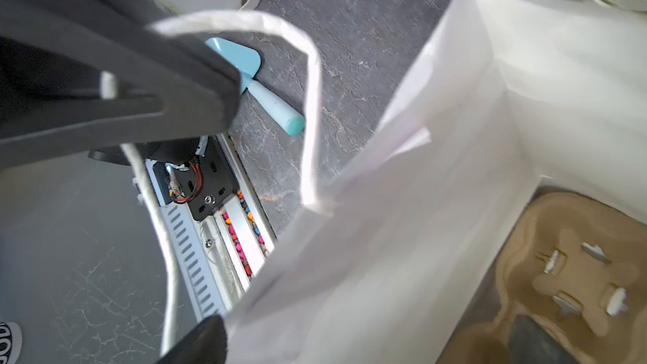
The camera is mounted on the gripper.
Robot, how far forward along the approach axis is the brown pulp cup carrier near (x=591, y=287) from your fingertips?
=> About 91 millimeters.
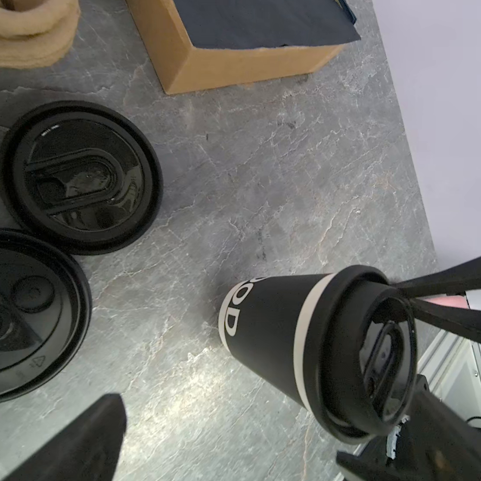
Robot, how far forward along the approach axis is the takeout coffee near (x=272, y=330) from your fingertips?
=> About 69 millimeters.
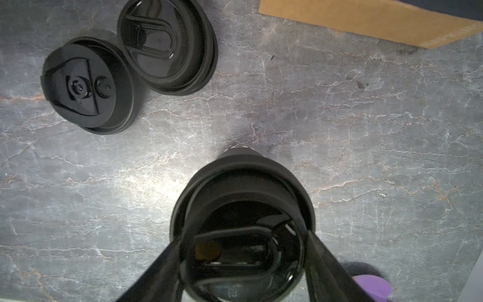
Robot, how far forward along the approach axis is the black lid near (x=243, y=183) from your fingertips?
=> About 7 millimeters.
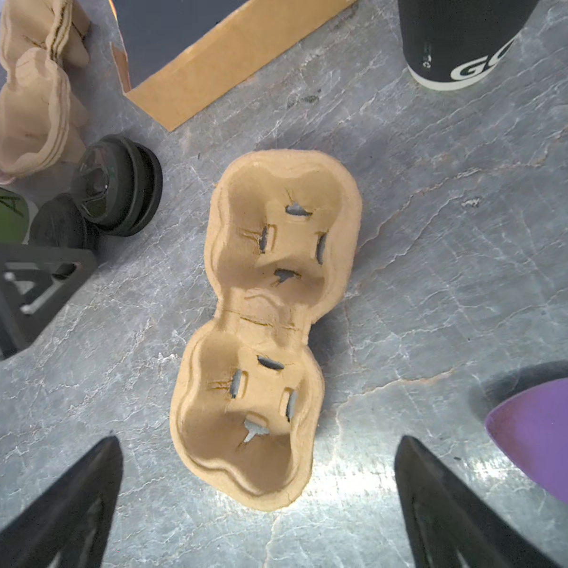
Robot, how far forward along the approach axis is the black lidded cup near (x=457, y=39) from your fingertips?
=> About 143 millimeters.
